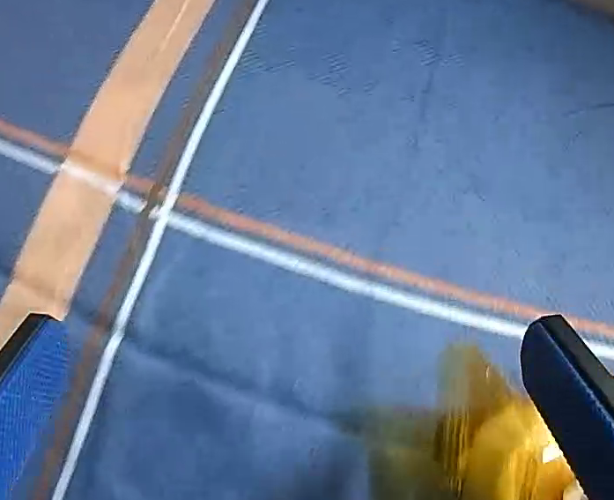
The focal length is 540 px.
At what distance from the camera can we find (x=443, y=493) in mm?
159

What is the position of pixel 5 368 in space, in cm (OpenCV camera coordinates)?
(-5.4, 2.3, 8.6)

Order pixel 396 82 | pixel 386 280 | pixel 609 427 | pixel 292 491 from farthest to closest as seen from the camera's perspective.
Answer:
pixel 396 82 > pixel 386 280 > pixel 292 491 > pixel 609 427

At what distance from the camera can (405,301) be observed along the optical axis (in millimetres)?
177

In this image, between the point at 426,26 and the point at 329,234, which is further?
the point at 426,26

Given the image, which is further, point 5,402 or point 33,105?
point 33,105

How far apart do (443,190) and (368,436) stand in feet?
0.291

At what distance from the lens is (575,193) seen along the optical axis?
191 millimetres

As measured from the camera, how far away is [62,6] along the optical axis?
0.675 ft

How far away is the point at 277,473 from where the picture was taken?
16.0cm

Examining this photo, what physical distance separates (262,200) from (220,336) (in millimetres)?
48

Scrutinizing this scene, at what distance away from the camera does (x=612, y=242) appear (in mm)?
185

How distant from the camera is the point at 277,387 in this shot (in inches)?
6.60

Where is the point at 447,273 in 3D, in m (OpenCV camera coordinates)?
(0.047, 0.009, 0.180)

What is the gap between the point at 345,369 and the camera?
17.0 cm

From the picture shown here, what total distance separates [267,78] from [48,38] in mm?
99

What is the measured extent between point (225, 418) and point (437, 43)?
16.4 cm

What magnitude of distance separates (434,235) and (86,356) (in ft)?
0.407

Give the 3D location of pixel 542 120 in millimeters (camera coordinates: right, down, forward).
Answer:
(95, -49, 199)

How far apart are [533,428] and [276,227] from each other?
0.340 ft

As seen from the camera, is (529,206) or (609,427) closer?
(609,427)

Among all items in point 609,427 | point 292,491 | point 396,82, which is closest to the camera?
point 609,427

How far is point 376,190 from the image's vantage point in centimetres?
18.8
